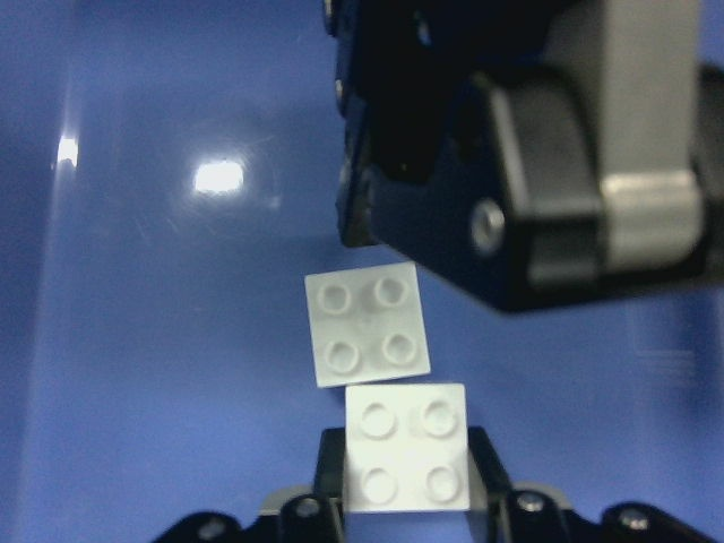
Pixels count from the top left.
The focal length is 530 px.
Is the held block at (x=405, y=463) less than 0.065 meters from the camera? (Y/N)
N
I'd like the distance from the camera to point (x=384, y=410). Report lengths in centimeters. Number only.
14.0
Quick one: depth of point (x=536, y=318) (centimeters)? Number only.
16.7
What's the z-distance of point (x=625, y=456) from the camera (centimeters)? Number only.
16.0
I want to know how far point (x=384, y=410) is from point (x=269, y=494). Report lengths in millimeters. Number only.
50
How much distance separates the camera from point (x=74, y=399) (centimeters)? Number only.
16.5
